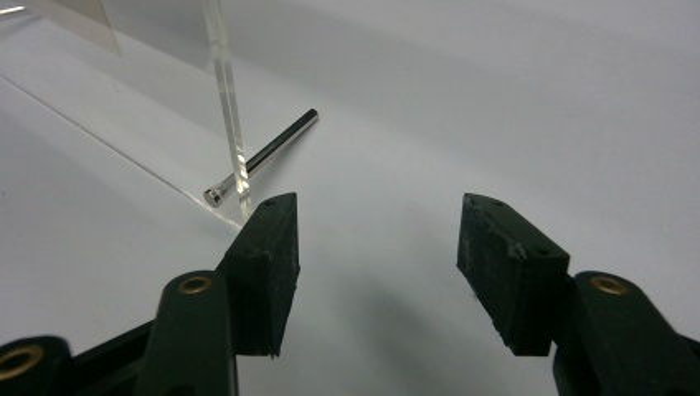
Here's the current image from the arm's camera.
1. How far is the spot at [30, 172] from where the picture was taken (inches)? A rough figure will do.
7 inches.
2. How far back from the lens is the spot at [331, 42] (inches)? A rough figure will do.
8 inches.
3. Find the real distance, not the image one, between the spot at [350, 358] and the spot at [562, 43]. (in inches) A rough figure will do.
8 inches.
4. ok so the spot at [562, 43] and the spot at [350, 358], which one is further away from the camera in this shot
The spot at [562, 43].
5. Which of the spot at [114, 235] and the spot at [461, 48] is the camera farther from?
The spot at [461, 48].
